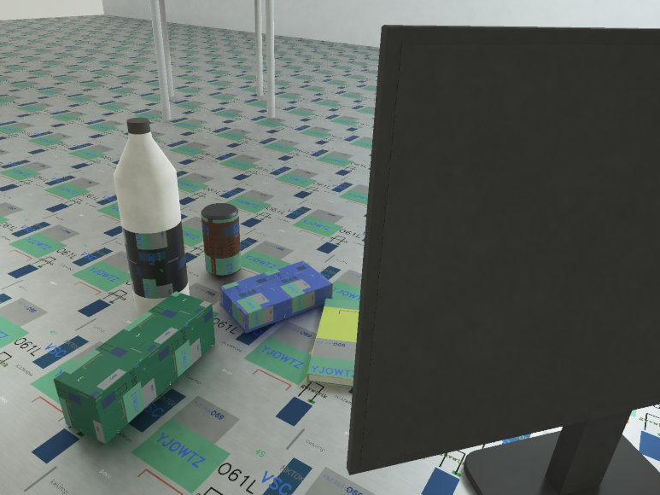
Estimate how far from the lens the box at (274, 295) is. Use centimetres. No need to be exact. Format: JSON
=> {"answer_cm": 84}
Distance from camera to the can at (221, 239): does it exceed 60 centimeters? Format: JSON
=> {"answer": true}
Tell me how far into the scene the bottle at (150, 218) sits, measured from the camera. Use centimetres. No need to be exact. Format: JSON
=> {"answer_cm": 75}
Distance between the can at (221, 239) and the point at (619, 202) please
Use centimetres. No need to be exact. Format: JSON
=> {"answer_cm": 68}
Say the depth of the point at (39, 107). Use centimetres. No need to be exact. Format: JSON
=> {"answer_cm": 197}
